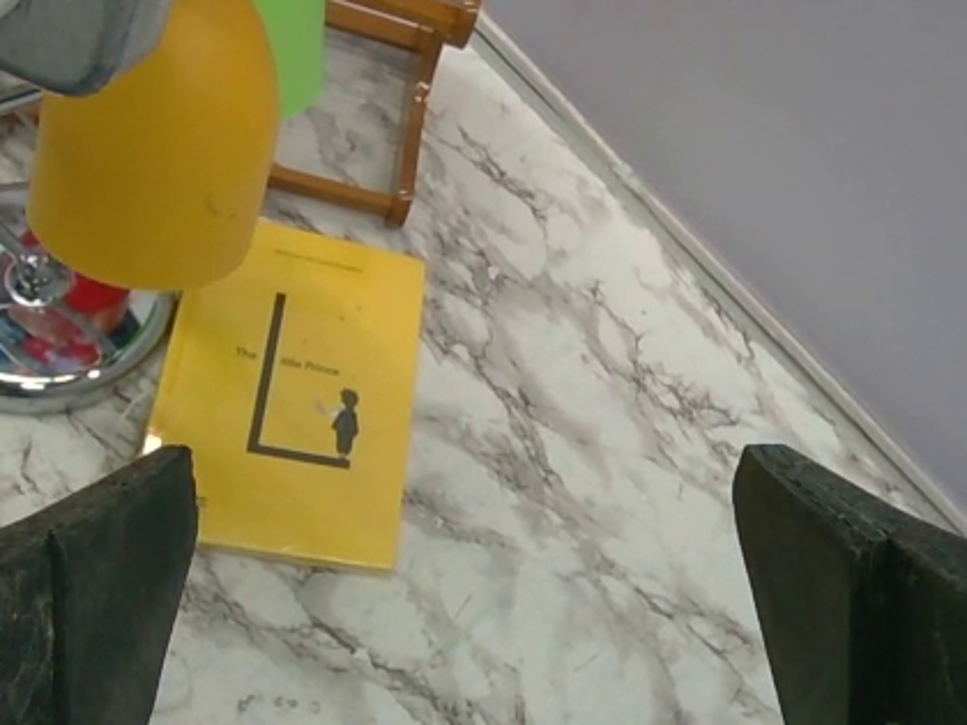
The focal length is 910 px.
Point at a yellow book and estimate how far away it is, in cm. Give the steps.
Location: (291, 357)
Edge pixels: (163, 376), (410, 407)
Size in the image = √((410 − 163)² + (407 − 376)²) = 249 px
Actual size ≈ 14.6 cm
Distance = focal length × actual size ÷ size in the image = 910 × 14.6 ÷ 249 = 53.4 cm
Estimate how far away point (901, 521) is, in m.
0.107
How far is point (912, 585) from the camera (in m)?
0.089
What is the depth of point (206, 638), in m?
0.477
